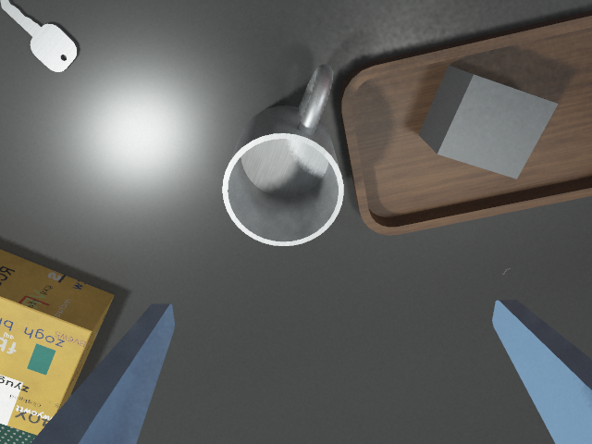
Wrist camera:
Note to self: check how much farther the mug located at <286, 171> is from the camera than the block located at <485, 122>. Measure in millimeters. Answer in JSON.
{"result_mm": 61}

depth of the key located at <45, 40>
Measure in millimeters. Answer in JSON.
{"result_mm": 292}

Of the tray located at <565, 154> and the point at <252, 143>, is the latter farther from the camera? Answer in JSON.
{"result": false}

Which of the point at <116, 78> and the point at <14, 434> is at the front, depth-wise? Answer in JSON.
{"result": "point at <116, 78>"}

Compared with the point at <329, 111>, is the point at <232, 276> closer to the camera? Answer in JSON.
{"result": false}

Determine whether the point at <406, 167> is located at a distance greater than 200 mm from the camera. Answer in JSON.
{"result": true}

Any idea how far the point at <116, 78> is from the tray located at <565, 154> in millimeters? Answer in JSON.
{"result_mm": 324}

